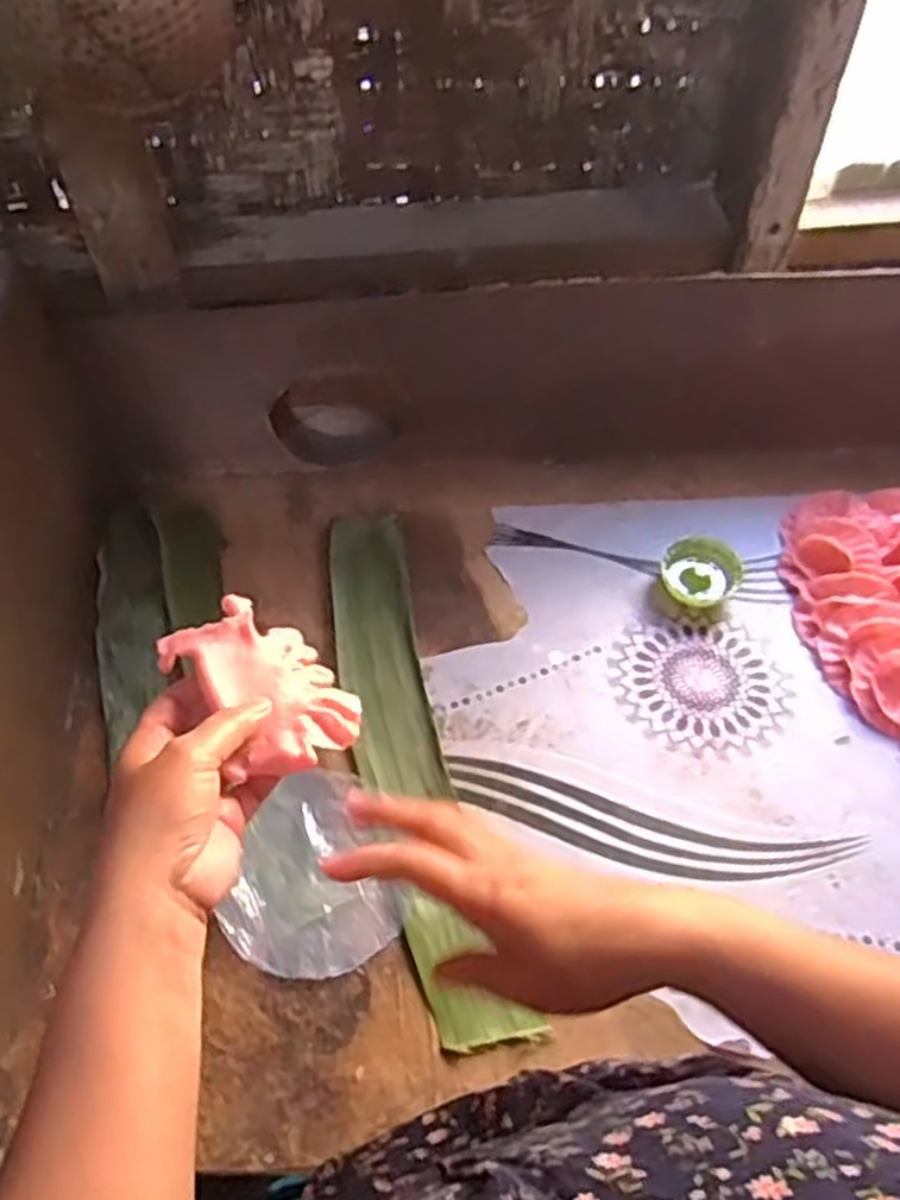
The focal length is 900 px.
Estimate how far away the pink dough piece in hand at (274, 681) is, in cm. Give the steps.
Edges: (225, 596), (323, 752)
Real span ≈ 9.2 cm
Apparent span = sqrt((323 - 225)^2 + (752 - 596)^2) = 184 px
Depth = focal length * real span / apparent span = 900 * 9.2 / 184 = 45.0 cm
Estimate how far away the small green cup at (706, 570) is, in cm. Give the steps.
Edges: (658, 575), (744, 575)
Real span ≈ 6.9 cm
Apparent span = 744 - 658 = 86 px
Depth = focal length * real span / apparent span = 900 * 6.9 / 86 = 72.2 cm
